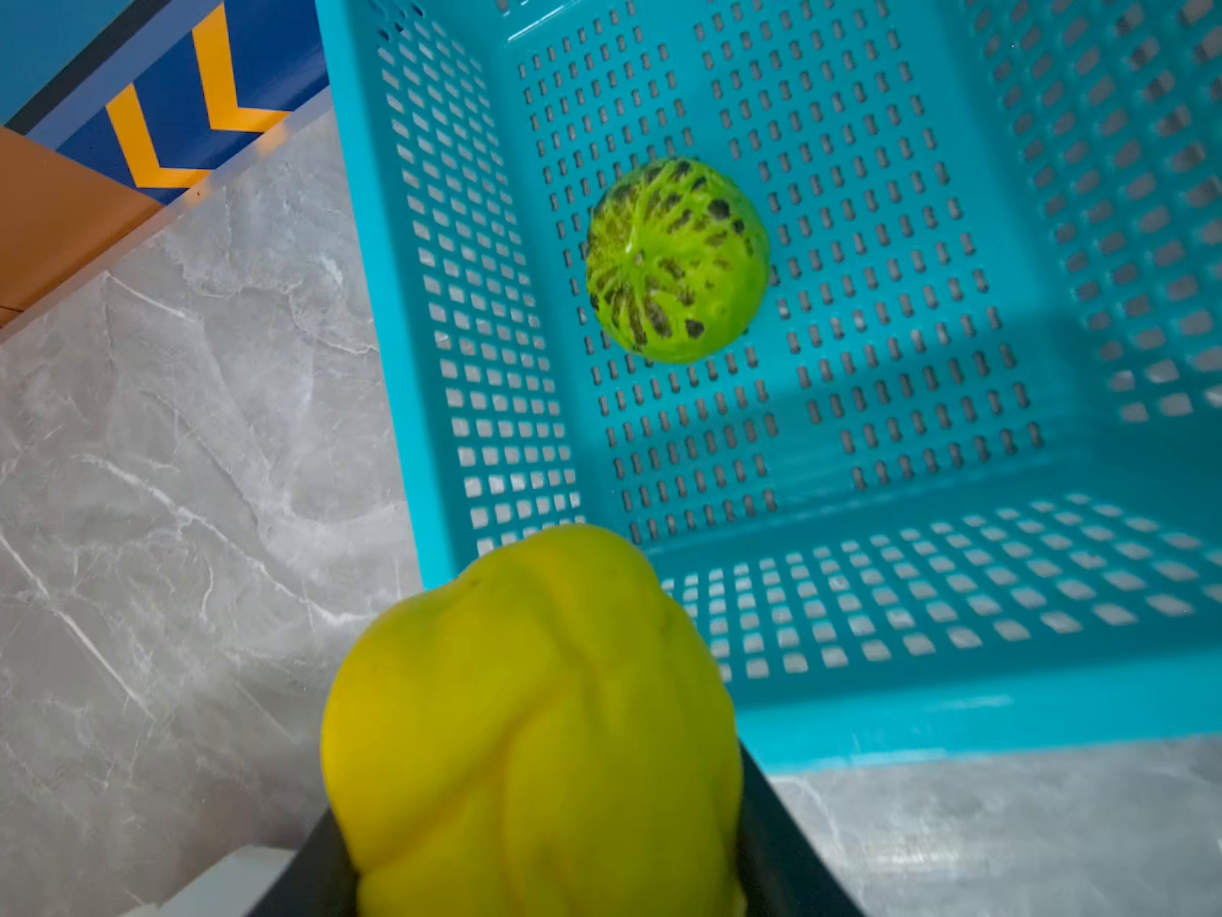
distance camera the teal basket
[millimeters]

199 millimetres

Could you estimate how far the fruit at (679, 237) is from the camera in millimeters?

179 millimetres

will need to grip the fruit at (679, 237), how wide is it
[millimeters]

66 millimetres

